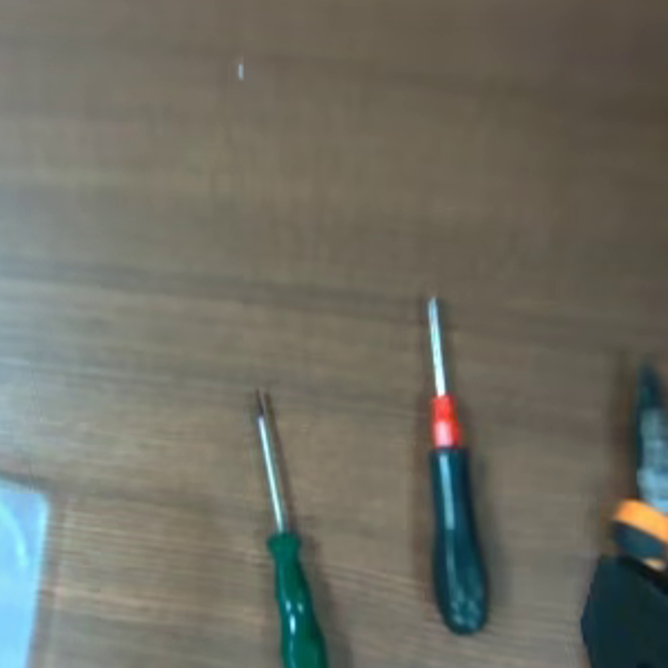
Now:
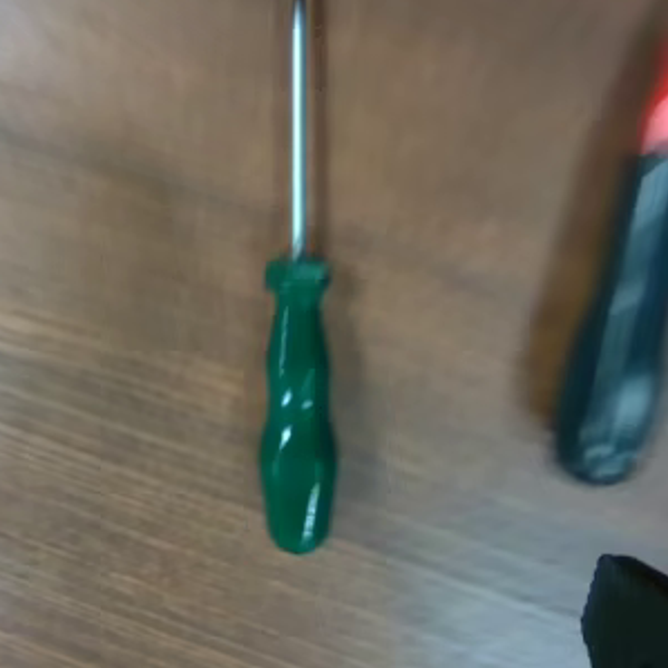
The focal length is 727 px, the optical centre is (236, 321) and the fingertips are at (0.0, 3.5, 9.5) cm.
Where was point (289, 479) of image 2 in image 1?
[299, 661]
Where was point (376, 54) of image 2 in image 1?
[301, 428]
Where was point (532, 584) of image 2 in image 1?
out of view
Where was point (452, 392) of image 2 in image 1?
[383, 599]
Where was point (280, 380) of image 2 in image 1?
[283, 599]
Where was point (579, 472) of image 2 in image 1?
[459, 631]
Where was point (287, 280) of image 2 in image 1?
[277, 545]
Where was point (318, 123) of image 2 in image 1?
[280, 463]
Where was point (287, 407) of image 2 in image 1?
[290, 611]
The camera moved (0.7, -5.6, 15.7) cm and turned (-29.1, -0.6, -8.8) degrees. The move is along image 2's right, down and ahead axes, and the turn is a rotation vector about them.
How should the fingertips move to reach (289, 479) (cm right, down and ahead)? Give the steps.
Same point in image 1: (299, 661)
Lens distortion: small
Corrected for the turn = (299, 661) rotated by (29.1, 0.6, 8.8) degrees = (280, 277)
Disparity in y = 277 - 479 = -202 px
Pixels from centre = 277 - 321 = -44 px
Depth = (focal length × move down - pixels from centre × move ahead) / disparity = (727 × (-5.6) - (-44) × 15.7) / (-202) = (-4071.2 - (-690.8)) / (-202) = -3380.4 / (-202) = 16.7 cm
Right of the camera = (x - centre x) × depth / focal length = (289 - 236) × 16.7 / 727 = 1.2 cm
Down from the camera = (y - centre y) × depth / focal length = (479 - 321) × 16.7 / 727 = 3.6 cm
From the fingertips = (right, down, depth) - fingertips = (1.2, 3.6, 16.7) - (0.0, 3.5, 9.5) = (1.2, 0.1, 7.2) cm
Between the fingers? no
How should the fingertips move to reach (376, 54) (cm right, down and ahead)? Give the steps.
Same point in image 1: (301, 428)
Lens distortion: small
Corrected for the turn = (301, 428) rotated by (29.1, 0.6, 8.8) degrees = (324, 58)
Disparity in x = 324 - 376 = -52 px
Pixels from centre = 324 - 236 = 88 px
Depth = (focal length × move right - pixels from centre × move ahead) / disparity = (727 × 0.7 - 88 × 15.7) / (-52) = (508.9 - 1381.6) / (-52) = -872.7 / (-52) = 16.8 cm
Right of the camera = (x - centre x) × depth / focal length = (376 - 236) × 16.8 / 727 = 3.2 cm
Down from the camera = (y - centre y) × depth / focal length = (54 - 321) × 16.8 / 727 = -6.2 cm
From the fingertips = (right, down, depth) - fingertips = (3.2, -6.2, 16.8) - (0.0, 3.5, 9.5) = (3.2, -9.7, 7.3) cm
Between the fingers? no
